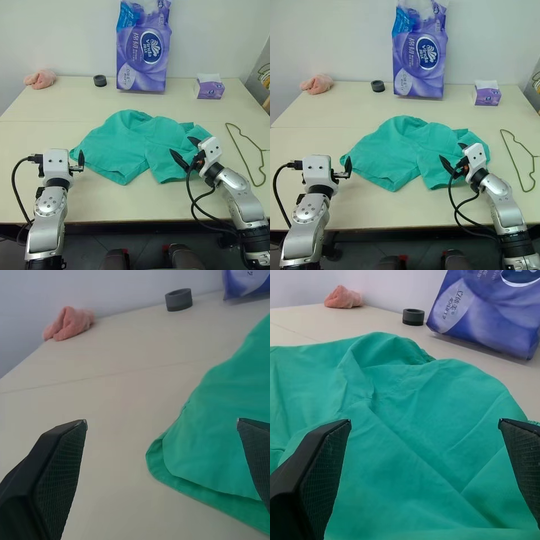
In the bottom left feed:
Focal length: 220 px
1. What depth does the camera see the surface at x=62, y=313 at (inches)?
22.6in
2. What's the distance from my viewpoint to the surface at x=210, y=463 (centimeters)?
14.7cm
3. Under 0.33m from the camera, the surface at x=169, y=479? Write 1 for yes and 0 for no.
1
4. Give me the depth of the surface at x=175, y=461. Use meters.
0.160m
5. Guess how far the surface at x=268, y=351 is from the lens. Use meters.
0.219m
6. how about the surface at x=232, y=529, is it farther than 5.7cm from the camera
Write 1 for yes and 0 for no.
1
